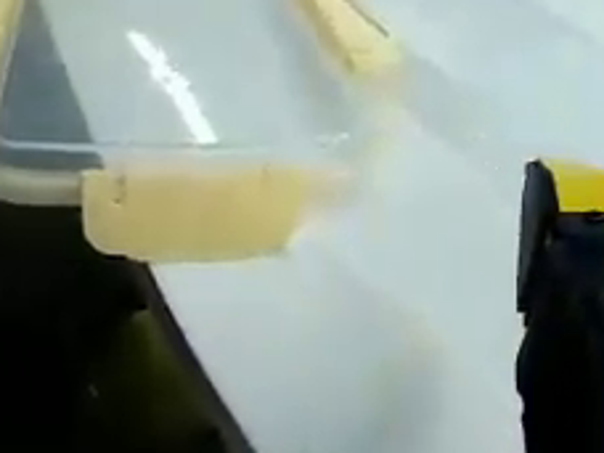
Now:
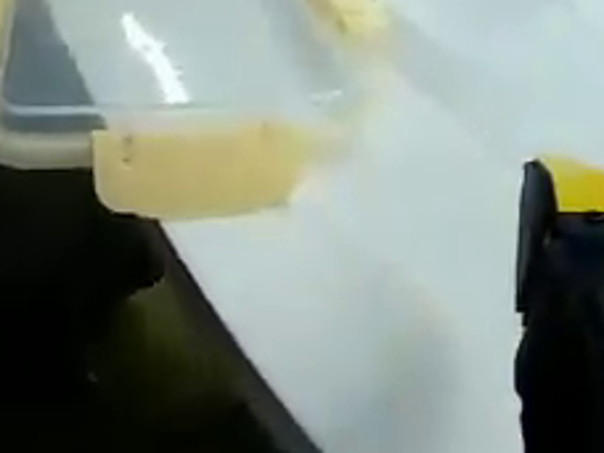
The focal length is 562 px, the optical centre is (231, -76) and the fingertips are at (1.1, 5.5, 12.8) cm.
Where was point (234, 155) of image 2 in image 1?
[231, 198]
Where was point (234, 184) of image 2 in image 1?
[230, 227]
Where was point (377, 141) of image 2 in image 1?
[385, 183]
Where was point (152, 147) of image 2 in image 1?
[145, 188]
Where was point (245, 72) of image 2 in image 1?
[251, 108]
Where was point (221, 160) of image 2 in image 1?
[217, 203]
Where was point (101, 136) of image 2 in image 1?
[94, 176]
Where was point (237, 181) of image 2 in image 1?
[232, 225]
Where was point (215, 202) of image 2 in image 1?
[209, 246]
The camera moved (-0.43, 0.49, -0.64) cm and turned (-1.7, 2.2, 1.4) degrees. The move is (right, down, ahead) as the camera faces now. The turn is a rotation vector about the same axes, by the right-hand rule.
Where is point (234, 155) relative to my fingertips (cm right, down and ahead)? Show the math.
Same point in image 1: (231, 198)
Lens distortion: too large to triangulate
Depth ≈ 15.2 cm
Right of the camera ≈ 0.1 cm
Down from the camera ≈ 6.7 cm
From the fingertips = (right, down, depth) − fingertips = (0.1, 6.7, 15.2) − (1.1, 5.5, 12.8) = (-1.0, 1.2, 2.4) cm
If I closed now, would that point be between the fingertips? no
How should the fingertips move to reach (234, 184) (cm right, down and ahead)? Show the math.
Same point in image 1: (230, 227)
Lens distortion: too large to triangulate
Depth ≈ 14.8 cm
Right of the camera ≈ 0.1 cm
Down from the camera ≈ 7.4 cm
From the fingertips = (right, down, depth) − fingertips = (0.1, 7.4, 14.8) − (1.1, 5.5, 12.8) = (-1.0, 1.9, 2.0) cm
If I closed now, would that point be between the fingertips? no
